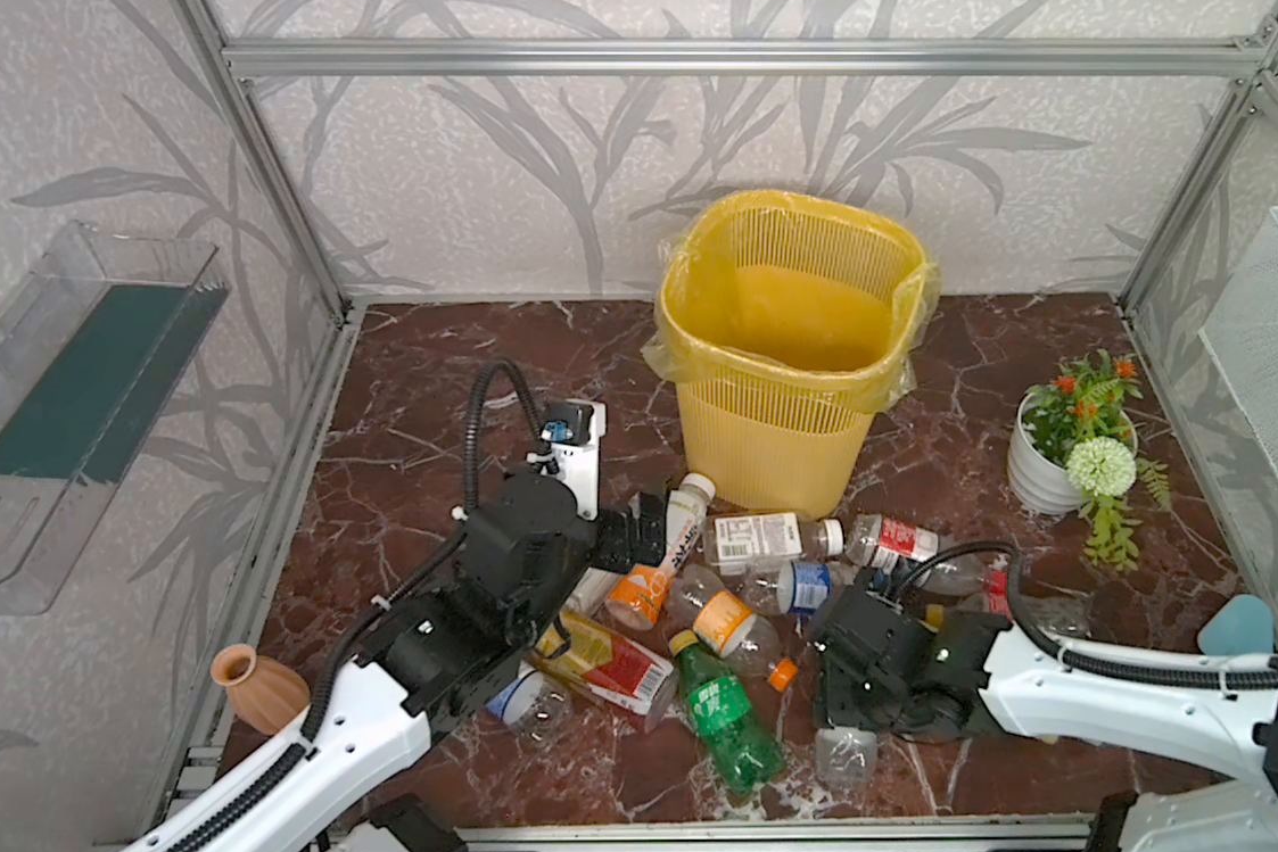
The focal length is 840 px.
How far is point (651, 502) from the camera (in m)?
0.673
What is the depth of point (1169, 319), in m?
1.202
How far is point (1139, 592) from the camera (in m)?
0.944
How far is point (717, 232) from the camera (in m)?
0.919
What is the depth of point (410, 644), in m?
0.537
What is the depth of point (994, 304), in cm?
123.4
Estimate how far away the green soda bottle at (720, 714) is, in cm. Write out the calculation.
True span ≈ 16.8 cm
Edge pixels: (671, 638), (768, 790)
Span in the image = √((768 - 671)² + (790 - 638)²) = 180 px
Depth = focal length · true span / span in the image = 840 · 16.8 / 180 = 78.4 cm
